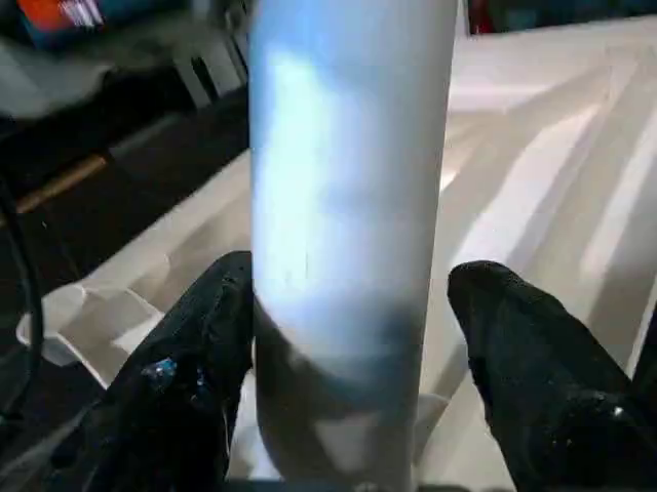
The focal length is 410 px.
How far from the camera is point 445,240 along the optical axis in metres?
0.27

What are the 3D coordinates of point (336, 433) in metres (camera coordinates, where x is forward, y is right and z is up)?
(0.086, 0.002, -0.039)

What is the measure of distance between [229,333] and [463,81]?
444 millimetres

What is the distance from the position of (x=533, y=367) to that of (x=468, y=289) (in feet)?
0.09

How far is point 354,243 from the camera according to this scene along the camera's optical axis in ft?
0.26

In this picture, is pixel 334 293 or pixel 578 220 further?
pixel 578 220

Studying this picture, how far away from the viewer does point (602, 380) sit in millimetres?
61

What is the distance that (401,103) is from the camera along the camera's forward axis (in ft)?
0.24

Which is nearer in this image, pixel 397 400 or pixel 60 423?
pixel 397 400

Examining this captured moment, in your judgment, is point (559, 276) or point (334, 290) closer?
point (334, 290)

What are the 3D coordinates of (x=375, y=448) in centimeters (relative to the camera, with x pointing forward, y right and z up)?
(8.7, 1.0, -4.3)

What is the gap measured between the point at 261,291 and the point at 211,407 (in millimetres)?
26

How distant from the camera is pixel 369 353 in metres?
0.08

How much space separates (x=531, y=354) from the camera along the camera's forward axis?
0.231ft

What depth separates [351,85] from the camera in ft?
0.23

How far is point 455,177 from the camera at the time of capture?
0.32 metres

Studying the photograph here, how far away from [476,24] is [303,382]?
56.0 centimetres

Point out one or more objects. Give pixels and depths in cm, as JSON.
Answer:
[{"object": "leg", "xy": [345, 235], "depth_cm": 7.7}]
